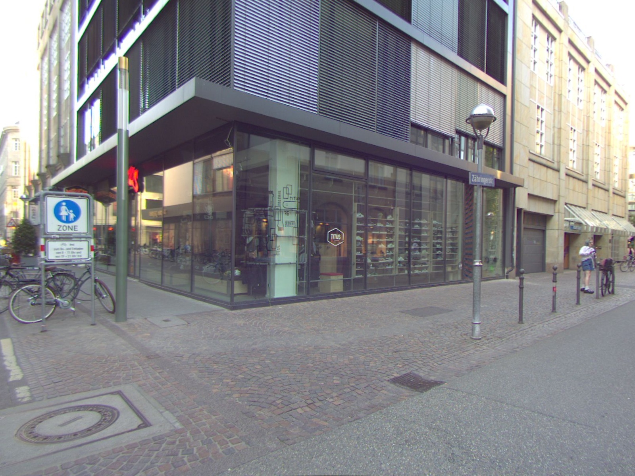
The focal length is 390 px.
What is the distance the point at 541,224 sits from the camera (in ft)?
70.4

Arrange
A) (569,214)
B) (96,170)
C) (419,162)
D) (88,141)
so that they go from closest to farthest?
(419,162)
(96,170)
(88,141)
(569,214)

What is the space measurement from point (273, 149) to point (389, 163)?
4.45m

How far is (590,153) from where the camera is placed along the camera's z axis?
85.9 feet

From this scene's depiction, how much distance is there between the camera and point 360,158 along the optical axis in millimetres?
11157

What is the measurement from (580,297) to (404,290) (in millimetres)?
5018

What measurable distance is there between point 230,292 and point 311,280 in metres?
2.13

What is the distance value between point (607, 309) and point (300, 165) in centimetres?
796

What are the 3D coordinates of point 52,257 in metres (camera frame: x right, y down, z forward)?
(-4.28, 0.30, 6.50)

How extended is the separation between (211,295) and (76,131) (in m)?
16.1

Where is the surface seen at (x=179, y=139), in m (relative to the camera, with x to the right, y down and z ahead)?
(-3.52, -2.42, 10.17)

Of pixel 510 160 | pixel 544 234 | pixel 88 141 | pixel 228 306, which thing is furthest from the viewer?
pixel 544 234

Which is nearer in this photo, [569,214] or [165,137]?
[165,137]

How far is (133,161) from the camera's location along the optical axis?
13.2 meters

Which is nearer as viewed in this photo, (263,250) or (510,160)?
(263,250)

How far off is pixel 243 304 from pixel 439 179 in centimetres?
890

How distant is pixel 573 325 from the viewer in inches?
288

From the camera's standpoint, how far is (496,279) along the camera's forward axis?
15193 millimetres

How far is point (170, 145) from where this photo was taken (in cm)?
1084

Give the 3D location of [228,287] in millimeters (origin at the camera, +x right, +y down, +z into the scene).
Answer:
(-2142, 1148, 9544)

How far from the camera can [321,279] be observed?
10.6 m

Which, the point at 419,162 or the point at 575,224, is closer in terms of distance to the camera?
the point at 419,162

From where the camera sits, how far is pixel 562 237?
2518 centimetres
